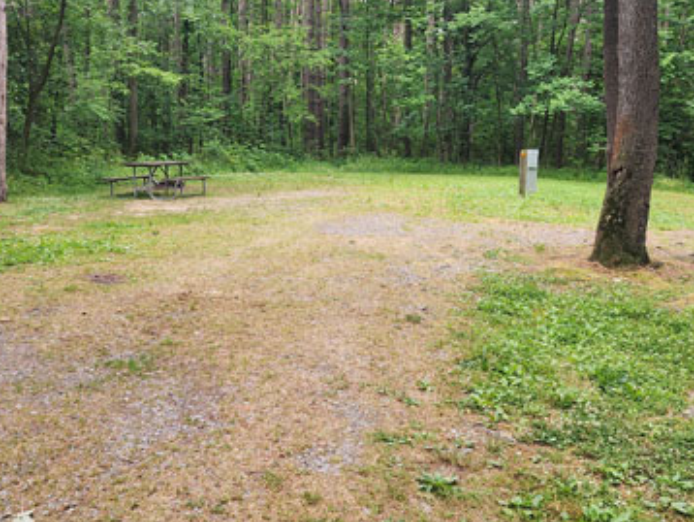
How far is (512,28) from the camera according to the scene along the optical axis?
22.3 meters

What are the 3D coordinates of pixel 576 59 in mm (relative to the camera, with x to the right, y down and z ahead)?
(9432, -8274, 24111)

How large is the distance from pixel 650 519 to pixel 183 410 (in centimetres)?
252

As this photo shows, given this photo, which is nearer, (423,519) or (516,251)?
(423,519)

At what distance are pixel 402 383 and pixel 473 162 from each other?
2232 cm

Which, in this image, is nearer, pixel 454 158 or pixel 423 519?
pixel 423 519

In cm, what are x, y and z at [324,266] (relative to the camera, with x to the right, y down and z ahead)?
(-25, 6, 693)

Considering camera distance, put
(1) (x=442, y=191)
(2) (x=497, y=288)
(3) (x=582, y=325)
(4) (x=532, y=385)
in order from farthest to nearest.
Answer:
1. (1) (x=442, y=191)
2. (2) (x=497, y=288)
3. (3) (x=582, y=325)
4. (4) (x=532, y=385)

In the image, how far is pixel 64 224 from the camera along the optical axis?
372 inches

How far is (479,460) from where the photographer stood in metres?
3.14

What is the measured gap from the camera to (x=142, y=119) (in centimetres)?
2357

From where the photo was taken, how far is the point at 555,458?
3.16m

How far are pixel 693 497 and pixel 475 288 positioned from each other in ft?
11.4

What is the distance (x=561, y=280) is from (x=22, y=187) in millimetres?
12970

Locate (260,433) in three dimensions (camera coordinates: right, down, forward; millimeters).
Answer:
(-476, 957, 3364)

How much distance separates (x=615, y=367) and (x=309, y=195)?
10522 mm

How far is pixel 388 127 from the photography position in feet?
93.7

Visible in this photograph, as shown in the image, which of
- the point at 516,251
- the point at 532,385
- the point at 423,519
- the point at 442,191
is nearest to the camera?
the point at 423,519

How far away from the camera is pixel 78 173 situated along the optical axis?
16.4 metres

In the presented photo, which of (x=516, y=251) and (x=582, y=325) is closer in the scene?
(x=582, y=325)

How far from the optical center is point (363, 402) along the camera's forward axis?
3772 mm

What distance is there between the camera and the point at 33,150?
53.7ft

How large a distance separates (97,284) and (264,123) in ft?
64.5
